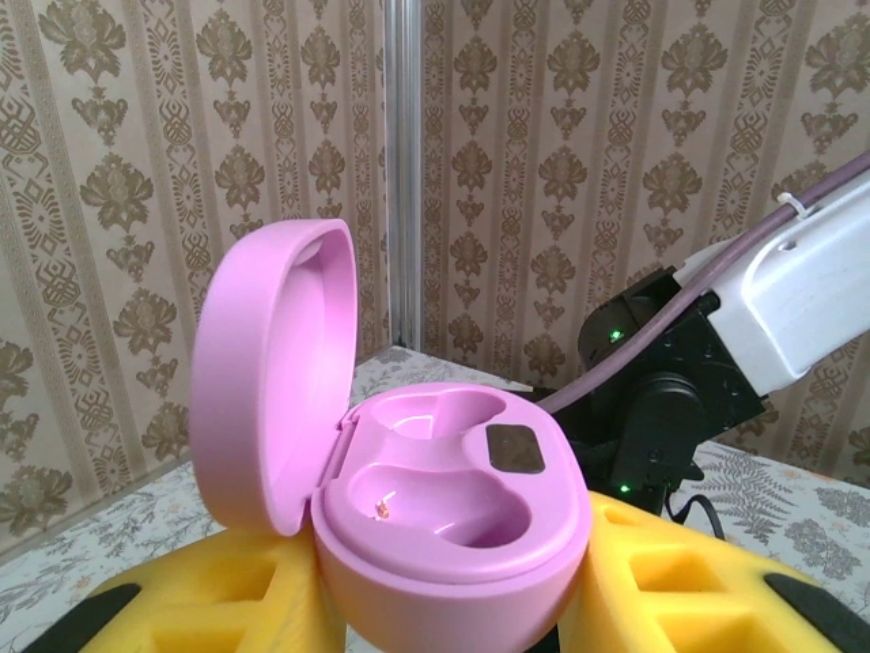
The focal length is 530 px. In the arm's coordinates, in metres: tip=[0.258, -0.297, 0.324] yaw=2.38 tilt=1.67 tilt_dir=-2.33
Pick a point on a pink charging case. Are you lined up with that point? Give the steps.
Pink charging case: at (456, 510)
Spot straight below the gripper: (449, 521)
Error right in the picture ≈ 0.000 m
Error up in the picture ≈ -0.012 m, after correcting for the viewing angle (in raw pixels, the point is above the landing spot)
Picture right, in the arm's axes = (cos(yaw), sin(yaw)) = (cos(2.38), sin(2.38)) = (-0.724, 0.690)
Picture up, in the arm's axes = (-sin(yaw), cos(yaw)) = (-0.690, -0.724)
Move = error right * picture right + error up * picture up = 0.000 * (-0.724, 0.690) + (-0.012) * (-0.690, -0.724) = (0.008, 0.009) m
New position = tip + move = (0.258, -0.297) + (0.008, 0.009) = (0.266, -0.288) m
Length of the move = sqrt(0.008^2 + 0.009^2) = 0.012 m
Lined up (within 0.02 m)? 0.012 < 0.02, so yes
